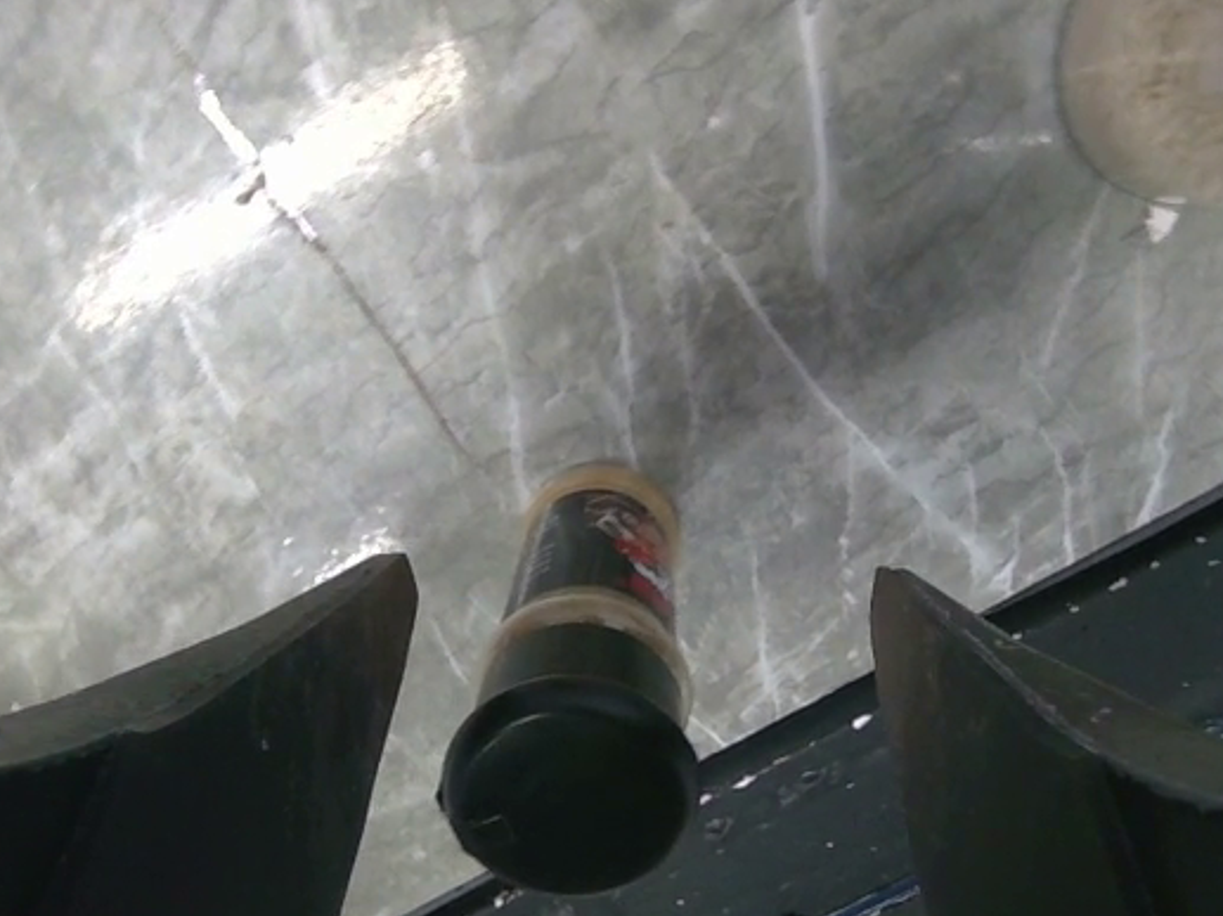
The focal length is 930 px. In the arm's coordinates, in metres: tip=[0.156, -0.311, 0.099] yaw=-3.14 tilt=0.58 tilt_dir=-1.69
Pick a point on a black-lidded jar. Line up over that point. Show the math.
Black-lidded jar: at (568, 789)
Going straight down, the gripper lands at: (629, 438)
Gap right in the image ≈ -0.011 m
Gap up in the image ≈ -0.026 m
Image right, in the arm's axes = (cos(yaw), sin(yaw)) = (cos(-3.14), sin(-3.14)) = (-1.000, -0.002)
Image up, in the arm's axes = (-sin(yaw), cos(yaw)) = (0.002, -1.000)
Move = gap right × image right + gap up × image up = -0.011 × (-1.000, -0.002) + (-0.026) × (0.002, -1.000) = (0.011, 0.026) m
Goal = tip + move = (0.156, -0.311) + (0.011, 0.026) = (0.167, -0.285) m
Length of the move = √(0.011² + 0.026²) = 0.028 m
Already lined up (within 0.02 m)? 0.028 ≥ 0.02, so no
